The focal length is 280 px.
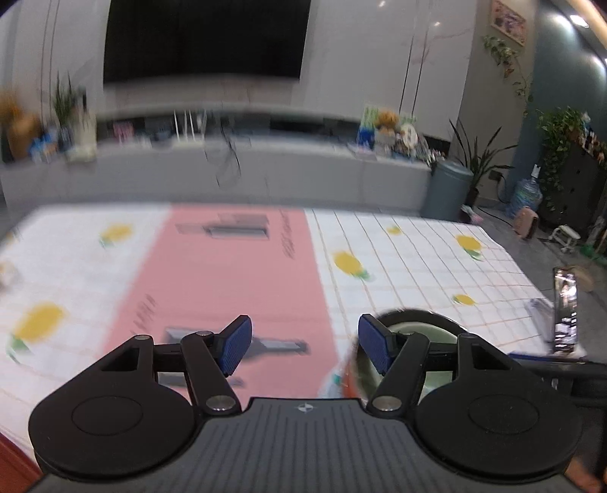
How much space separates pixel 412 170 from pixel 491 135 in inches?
35.73

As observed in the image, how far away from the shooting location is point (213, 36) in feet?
3.76

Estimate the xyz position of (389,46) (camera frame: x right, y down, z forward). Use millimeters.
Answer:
(532, -1291, 1350)

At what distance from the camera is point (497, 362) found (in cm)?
7.1

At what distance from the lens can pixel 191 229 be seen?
501mm

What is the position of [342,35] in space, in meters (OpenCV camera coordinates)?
(0.224, -1.293, 1.298)

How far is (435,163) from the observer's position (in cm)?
153.3

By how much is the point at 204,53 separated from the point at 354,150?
1058 millimetres

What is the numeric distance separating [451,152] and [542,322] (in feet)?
5.88

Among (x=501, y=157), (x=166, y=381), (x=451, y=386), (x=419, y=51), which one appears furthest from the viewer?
(x=501, y=157)

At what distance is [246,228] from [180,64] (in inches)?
53.00

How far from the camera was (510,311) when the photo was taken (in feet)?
1.36

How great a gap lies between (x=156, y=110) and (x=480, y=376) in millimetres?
1885

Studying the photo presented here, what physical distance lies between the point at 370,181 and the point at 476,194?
2.805 feet

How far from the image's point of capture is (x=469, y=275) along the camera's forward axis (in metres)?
0.49

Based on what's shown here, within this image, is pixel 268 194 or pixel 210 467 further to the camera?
pixel 268 194

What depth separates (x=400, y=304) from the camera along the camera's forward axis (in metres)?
0.41

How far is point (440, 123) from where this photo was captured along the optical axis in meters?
1.68

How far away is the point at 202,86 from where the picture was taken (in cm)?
137.5

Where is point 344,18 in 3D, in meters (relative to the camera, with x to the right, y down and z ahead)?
(0.240, -1.393, 1.231)

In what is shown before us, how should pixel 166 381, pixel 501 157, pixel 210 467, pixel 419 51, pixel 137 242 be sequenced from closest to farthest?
pixel 210 467, pixel 166 381, pixel 137 242, pixel 419 51, pixel 501 157

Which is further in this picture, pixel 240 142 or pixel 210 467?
pixel 240 142

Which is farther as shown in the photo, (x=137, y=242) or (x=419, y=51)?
(x=419, y=51)
